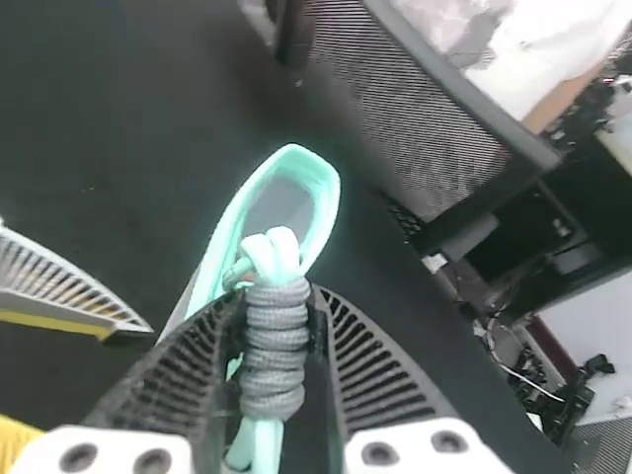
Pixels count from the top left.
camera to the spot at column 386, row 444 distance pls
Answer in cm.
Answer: Roughly 7.7 centimeters from the viewpoint.
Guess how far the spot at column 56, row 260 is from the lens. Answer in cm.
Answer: Around 15.7 centimeters.
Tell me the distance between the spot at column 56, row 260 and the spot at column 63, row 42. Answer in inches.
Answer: 15.3 inches or so.
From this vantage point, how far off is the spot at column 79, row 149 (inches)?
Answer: Somewhere near 15.6 inches.
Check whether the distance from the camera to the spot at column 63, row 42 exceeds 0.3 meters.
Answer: Yes.
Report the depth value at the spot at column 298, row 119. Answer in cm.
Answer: It's roughly 56.3 centimeters from the lens.
